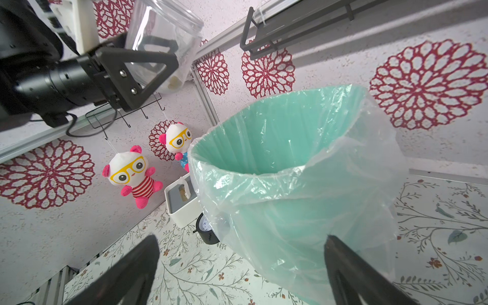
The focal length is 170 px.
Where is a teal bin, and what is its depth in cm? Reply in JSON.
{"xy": [299, 168], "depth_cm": 12.6}
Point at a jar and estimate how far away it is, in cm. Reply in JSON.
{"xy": [165, 28], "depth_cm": 20.1}
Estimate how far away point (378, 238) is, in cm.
17.0
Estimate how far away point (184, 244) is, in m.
0.466
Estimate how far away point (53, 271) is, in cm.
56.2
